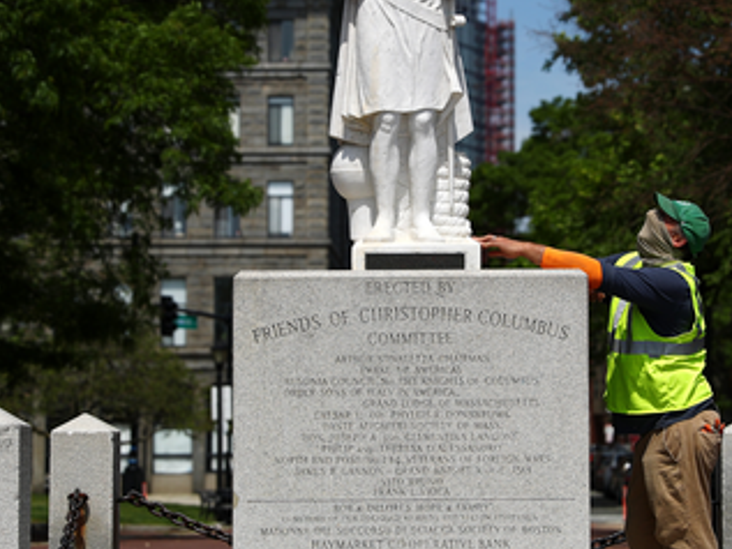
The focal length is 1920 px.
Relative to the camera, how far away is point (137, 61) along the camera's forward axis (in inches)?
1073

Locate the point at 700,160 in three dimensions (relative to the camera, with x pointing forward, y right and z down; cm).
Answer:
(3000, 526, -180)

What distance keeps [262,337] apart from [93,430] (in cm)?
229

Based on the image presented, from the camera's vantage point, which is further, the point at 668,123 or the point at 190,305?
the point at 190,305

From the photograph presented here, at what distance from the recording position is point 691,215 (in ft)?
32.5

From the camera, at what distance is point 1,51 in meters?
24.9

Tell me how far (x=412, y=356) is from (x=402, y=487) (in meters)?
0.63

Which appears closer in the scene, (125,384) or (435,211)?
(435,211)

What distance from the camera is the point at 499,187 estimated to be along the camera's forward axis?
6176 cm

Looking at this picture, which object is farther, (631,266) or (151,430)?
(151,430)

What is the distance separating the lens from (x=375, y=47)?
998 centimetres

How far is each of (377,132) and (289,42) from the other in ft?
194

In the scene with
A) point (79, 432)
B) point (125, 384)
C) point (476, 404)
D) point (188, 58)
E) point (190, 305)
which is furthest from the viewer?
point (190, 305)

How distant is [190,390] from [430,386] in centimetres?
5163

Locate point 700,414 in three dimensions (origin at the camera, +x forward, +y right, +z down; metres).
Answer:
(9.79, 1.72, 0.72)

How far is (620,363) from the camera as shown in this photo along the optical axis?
989 centimetres

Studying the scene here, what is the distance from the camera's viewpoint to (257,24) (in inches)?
1269

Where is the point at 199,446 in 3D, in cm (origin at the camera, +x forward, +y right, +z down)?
(6891, -595, 616)

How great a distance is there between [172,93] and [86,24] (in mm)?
1584

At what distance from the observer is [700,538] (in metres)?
9.69

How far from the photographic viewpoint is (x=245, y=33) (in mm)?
32011

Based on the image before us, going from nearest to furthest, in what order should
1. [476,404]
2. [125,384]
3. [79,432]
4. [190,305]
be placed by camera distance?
[476,404] → [79,432] → [125,384] → [190,305]

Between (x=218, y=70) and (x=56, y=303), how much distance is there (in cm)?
570
